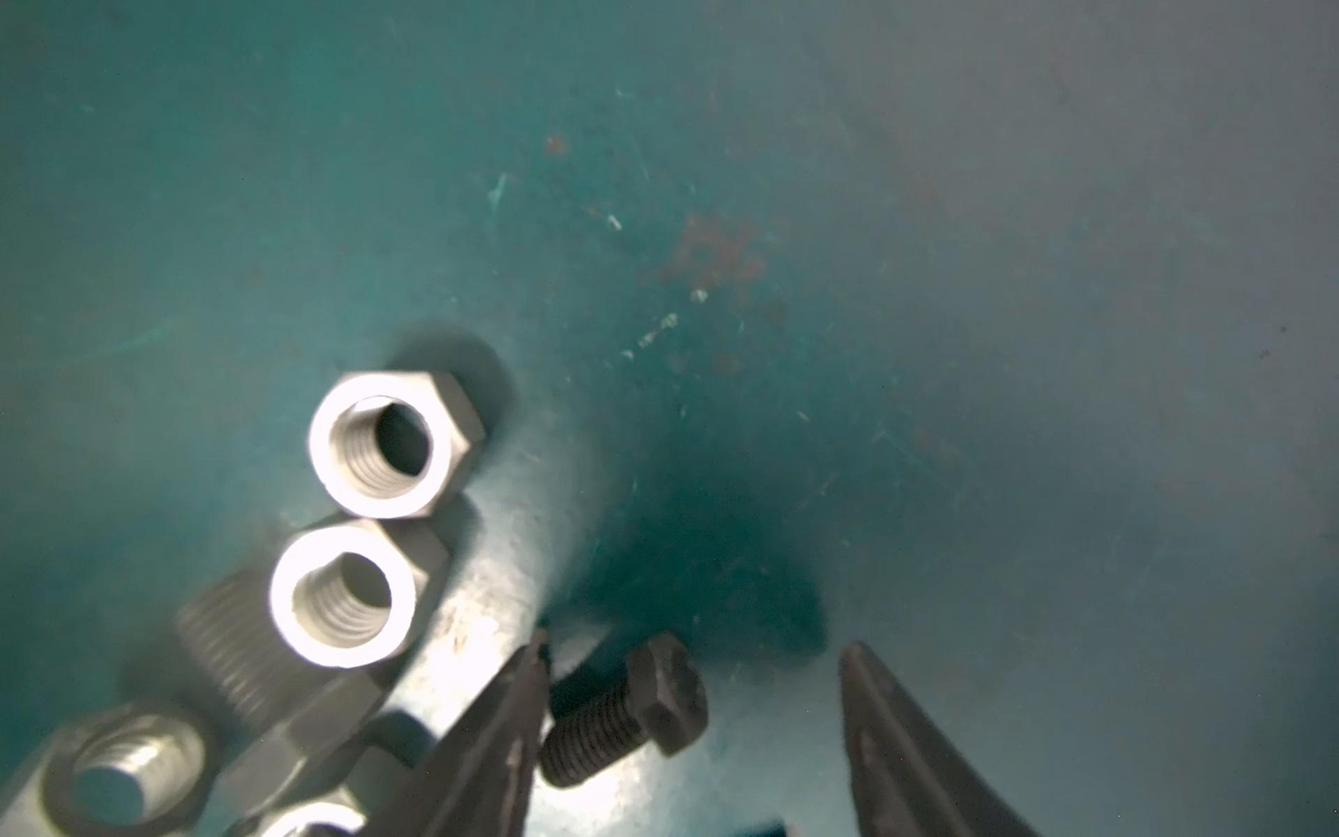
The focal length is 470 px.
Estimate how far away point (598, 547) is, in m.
0.099
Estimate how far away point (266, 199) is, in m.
0.091
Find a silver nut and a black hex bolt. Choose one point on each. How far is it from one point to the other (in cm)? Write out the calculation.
Silver nut: pixel (369, 486), depth ≈ 8.5 cm
Black hex bolt: pixel (653, 707), depth ≈ 8.5 cm
Difference across the image ≈ 6.3 cm
Depth difference = 8.5 - 8.5 = 0.0 cm
Distance = √(difference across the image² + depth difference²) = √(6.3² + 0.0²) = 6.3 cm
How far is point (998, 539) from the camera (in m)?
0.108
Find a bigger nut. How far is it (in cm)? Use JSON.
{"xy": [141, 742], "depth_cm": 8.7}
